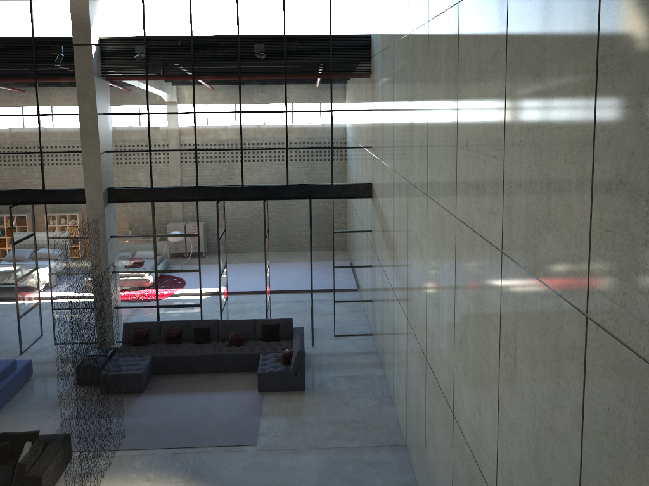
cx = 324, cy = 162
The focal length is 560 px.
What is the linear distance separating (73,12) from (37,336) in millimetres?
7946

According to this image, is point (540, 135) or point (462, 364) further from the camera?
point (462, 364)

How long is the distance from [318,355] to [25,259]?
7346 millimetres

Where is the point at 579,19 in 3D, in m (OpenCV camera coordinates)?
(1.51, -0.85, 3.30)

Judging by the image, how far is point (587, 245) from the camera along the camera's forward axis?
3.26 metres

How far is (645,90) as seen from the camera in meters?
2.68

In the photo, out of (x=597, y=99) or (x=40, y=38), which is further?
(x=40, y=38)

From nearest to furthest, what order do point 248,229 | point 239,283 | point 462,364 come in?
1. point 462,364
2. point 239,283
3. point 248,229

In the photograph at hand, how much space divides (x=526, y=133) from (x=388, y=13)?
693cm

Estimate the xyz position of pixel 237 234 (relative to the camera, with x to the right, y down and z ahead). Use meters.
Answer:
(-3.37, 2.81, 21.50)

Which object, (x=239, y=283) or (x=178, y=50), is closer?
(x=178, y=50)

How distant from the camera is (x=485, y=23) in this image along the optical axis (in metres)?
4.99

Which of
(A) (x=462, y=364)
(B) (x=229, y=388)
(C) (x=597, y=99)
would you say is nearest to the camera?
(C) (x=597, y=99)

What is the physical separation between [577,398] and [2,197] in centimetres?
1339

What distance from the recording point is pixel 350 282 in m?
13.7

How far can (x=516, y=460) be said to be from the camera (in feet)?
14.5

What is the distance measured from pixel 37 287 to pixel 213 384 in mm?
5581

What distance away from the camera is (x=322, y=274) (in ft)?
60.5

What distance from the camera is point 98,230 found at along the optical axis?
514 inches

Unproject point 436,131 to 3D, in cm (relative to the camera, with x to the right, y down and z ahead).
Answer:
(139, -38, 685)

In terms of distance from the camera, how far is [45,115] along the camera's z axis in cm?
1298

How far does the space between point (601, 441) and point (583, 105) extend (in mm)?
1915

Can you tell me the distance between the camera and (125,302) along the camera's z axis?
13560 millimetres
